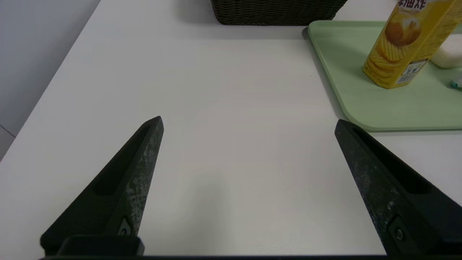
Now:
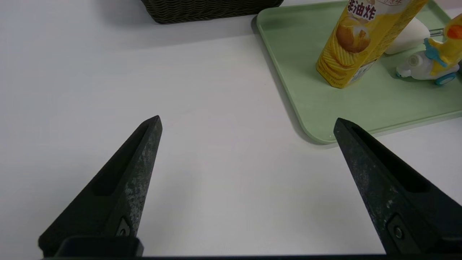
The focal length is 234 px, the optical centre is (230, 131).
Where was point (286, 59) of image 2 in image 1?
[333, 60]
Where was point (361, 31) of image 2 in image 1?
[411, 22]
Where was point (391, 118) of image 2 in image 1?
[444, 120]
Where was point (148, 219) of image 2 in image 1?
[187, 162]
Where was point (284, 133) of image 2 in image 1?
[326, 116]
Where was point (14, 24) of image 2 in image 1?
[112, 16]
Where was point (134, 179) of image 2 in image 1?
on the gripper
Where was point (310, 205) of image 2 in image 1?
[348, 181]
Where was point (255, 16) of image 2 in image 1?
[306, 26]
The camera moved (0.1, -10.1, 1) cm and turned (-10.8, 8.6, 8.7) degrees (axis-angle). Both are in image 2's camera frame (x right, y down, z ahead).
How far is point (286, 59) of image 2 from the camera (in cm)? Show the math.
Match in image 1: (333, 60)
Lens distortion: small
Corrected for the turn = (333, 60) rotated by (10.8, -8.6, -8.7) degrees = (285, 0)
Shift in y = 0 − 59 = -59 px
Pixels from centre = 0 − 131 = -131 px
Depth = (focal length × move down − pixels from centre × move ahead) / shift = (234 × (-10.1) − (-131) × 1) / (-59) = (-2363.4 − (-131)) / (-59) = -2232.4 / (-59) = 37.8 cm
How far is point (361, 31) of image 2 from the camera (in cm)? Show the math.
Match in image 1: (411, 22)
Lens distortion: small
Corrected for the turn = (411, 22) rotated by (10.8, -8.6, -8.7) degrees = (356, -48)
Shift in y = -48 − 31 = -79 px
Pixels from centre = -48 − 131 = -179 px
Depth = (focal length × move down − pixels from centre × move ahead) / shift = (234 × (-10.1) − (-179) × 1) / (-79) = (-2363.4 − (-179)) / (-79) = -2184.4 / (-79) = 27.7 cm
